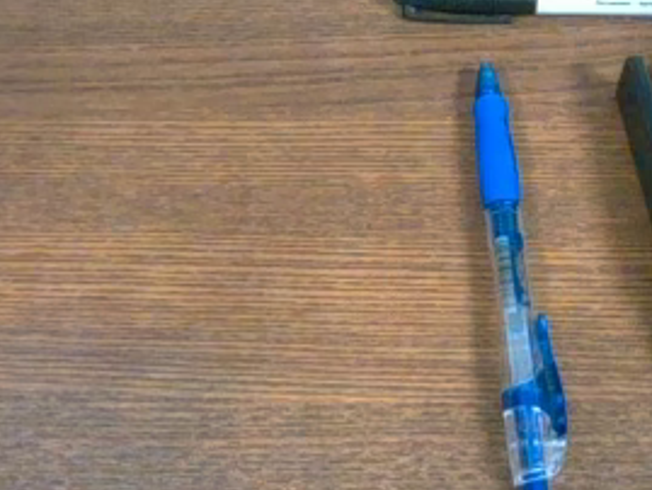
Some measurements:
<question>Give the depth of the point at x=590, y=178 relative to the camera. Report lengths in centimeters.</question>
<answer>about 24.4 cm</answer>
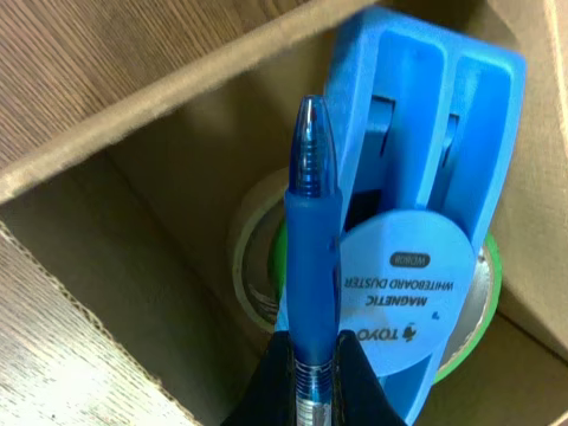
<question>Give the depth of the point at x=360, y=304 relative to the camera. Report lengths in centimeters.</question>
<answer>about 10.5 cm</answer>
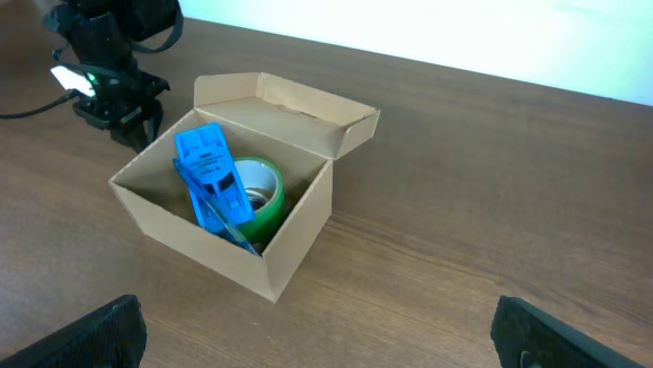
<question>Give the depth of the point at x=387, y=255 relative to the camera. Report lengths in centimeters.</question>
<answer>about 43.2 cm</answer>
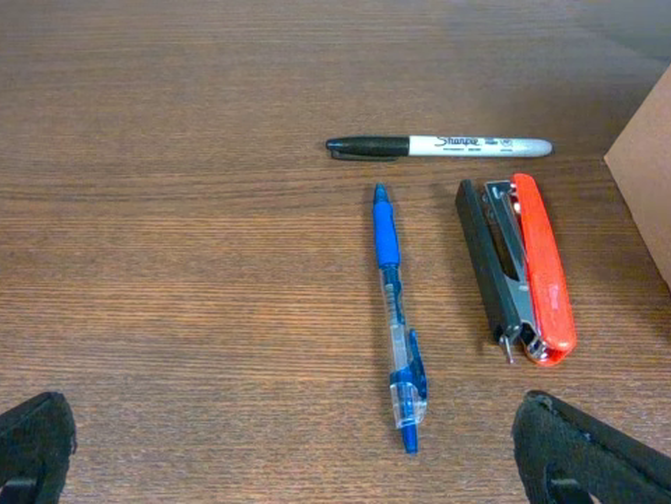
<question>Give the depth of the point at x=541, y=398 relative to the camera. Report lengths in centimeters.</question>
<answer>about 9.1 cm</answer>
